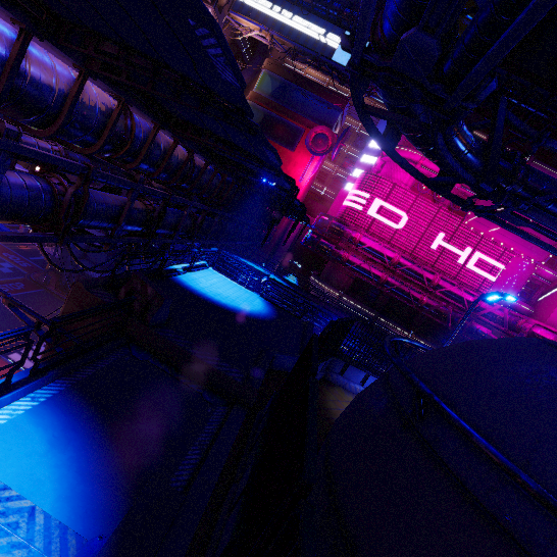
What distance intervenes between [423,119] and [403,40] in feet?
13.9

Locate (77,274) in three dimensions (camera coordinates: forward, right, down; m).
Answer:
(34.31, -21.65, -0.36)

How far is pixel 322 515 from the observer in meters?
4.63

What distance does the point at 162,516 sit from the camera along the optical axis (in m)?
4.26

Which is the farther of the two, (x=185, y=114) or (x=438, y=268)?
(x=438, y=268)

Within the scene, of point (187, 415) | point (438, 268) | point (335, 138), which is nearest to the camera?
point (187, 415)

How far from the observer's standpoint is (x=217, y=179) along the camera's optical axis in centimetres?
1878

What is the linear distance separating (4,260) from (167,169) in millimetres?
32890

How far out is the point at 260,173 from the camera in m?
14.8

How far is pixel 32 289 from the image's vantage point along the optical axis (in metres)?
32.2

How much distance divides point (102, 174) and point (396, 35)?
8310mm

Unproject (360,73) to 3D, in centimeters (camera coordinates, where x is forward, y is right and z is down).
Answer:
(745, 183, -458)

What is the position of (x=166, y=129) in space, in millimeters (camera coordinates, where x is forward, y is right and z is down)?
(11144, -3849, -5116)

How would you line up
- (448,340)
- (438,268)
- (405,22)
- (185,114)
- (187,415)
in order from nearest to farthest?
(405,22) → (187,415) → (185,114) → (448,340) → (438,268)

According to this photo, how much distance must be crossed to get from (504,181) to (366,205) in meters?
30.0

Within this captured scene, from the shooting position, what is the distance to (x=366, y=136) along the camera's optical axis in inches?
2618

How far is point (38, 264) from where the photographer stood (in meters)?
37.3

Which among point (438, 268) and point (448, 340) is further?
point (438, 268)

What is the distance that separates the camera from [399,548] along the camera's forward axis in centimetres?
348

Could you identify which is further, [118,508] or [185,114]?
[185,114]

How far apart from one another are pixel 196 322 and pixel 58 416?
17.2 ft

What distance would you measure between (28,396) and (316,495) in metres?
5.22

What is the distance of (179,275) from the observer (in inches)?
558
